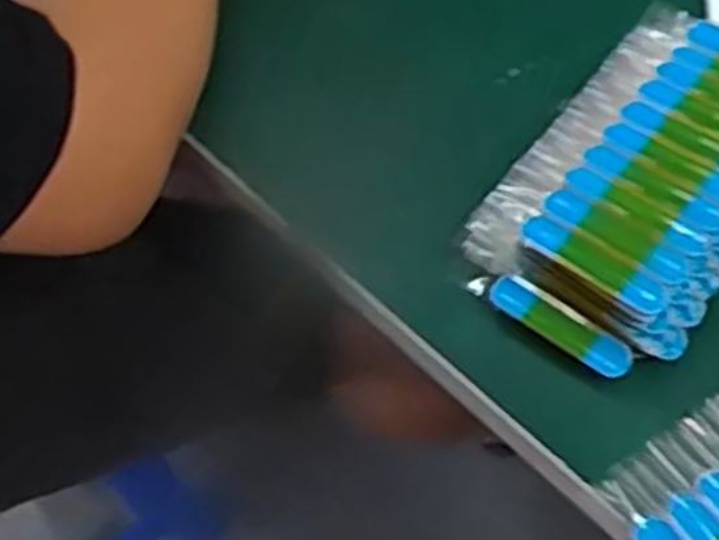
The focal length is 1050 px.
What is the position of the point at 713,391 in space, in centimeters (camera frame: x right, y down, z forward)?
(13.9, 4.7, 41.5)

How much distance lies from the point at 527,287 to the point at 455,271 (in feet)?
0.10

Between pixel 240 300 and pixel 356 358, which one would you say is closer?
pixel 240 300

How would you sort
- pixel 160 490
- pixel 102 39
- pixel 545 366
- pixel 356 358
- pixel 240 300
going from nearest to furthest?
pixel 545 366 < pixel 102 39 < pixel 240 300 < pixel 356 358 < pixel 160 490

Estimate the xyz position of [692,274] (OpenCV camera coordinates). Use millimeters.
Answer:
(130, 2, 410)

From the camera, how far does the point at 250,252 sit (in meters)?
0.66

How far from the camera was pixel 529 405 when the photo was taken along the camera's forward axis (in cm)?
42.0

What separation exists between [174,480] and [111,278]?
1.462ft

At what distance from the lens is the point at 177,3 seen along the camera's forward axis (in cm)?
58.1

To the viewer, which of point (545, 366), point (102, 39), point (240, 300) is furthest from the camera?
point (240, 300)

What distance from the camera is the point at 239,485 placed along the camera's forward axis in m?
1.04

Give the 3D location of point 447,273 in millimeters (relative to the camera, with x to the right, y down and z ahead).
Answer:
(38, 1, 452)

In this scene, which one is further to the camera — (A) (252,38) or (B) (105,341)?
(B) (105,341)

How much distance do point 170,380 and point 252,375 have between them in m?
0.06

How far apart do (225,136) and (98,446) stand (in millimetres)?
306

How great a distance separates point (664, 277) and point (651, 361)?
38 millimetres

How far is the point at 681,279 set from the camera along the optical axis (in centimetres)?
40.5

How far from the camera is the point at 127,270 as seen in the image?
0.62 m

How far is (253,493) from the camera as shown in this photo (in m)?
1.05

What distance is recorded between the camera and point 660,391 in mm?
415

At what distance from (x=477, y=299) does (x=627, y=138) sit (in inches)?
3.84

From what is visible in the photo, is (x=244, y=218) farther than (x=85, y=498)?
No

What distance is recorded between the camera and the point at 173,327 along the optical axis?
26.97 inches
